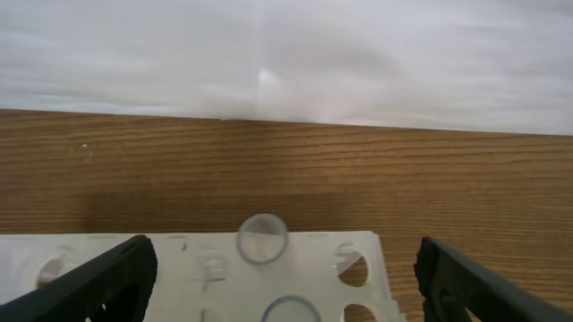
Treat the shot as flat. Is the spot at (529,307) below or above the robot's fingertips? below
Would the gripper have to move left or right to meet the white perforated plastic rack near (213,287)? left
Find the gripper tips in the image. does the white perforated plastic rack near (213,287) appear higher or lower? lower
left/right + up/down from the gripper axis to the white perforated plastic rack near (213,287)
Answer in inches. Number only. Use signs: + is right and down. [-1.2, 1.1]
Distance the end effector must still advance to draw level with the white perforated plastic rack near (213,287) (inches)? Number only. 0.3
